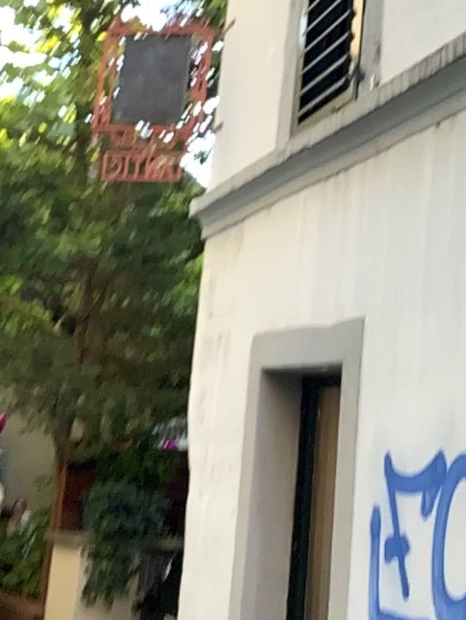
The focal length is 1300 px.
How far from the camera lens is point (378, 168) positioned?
4407 millimetres

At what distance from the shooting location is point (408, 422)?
13.0 feet

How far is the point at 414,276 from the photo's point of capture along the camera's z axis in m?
4.02

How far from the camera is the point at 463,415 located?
11.8 feet
